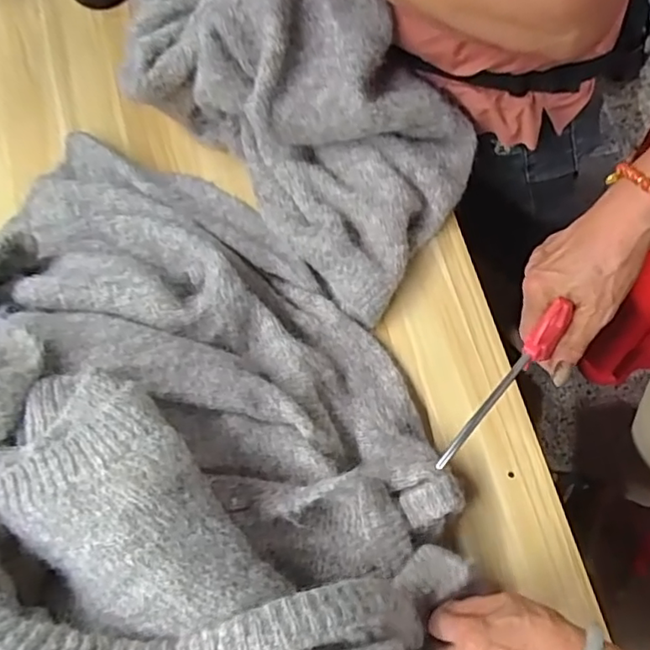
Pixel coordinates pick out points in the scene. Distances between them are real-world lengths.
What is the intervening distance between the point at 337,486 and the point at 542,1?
40.6cm

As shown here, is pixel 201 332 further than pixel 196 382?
Yes

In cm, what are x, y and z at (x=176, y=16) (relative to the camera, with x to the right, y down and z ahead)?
(-13.1, -29.8, 68.5)

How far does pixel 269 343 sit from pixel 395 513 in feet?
0.665

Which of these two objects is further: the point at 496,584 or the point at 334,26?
the point at 334,26

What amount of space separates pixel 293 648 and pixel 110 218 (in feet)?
1.557

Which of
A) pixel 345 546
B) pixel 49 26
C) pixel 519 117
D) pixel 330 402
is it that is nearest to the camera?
pixel 345 546

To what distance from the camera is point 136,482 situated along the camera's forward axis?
1.417 feet

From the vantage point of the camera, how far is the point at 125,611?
41.5 cm

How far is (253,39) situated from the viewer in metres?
0.632

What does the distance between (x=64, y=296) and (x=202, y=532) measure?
0.263 meters

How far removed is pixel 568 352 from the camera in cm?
40.2

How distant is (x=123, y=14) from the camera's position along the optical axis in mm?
886

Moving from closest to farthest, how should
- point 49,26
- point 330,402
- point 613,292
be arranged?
point 613,292
point 330,402
point 49,26

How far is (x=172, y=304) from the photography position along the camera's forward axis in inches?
22.62

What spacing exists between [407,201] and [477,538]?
0.351 metres

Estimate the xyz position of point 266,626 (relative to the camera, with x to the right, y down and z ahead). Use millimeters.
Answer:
(-36, 200, 387)

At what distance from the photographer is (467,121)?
644 millimetres

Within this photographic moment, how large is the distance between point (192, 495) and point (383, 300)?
279mm

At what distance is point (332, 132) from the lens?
25.35 inches

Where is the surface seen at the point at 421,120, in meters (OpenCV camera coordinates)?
(0.105, -0.205, 0.629)

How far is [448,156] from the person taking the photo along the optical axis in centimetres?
65.2
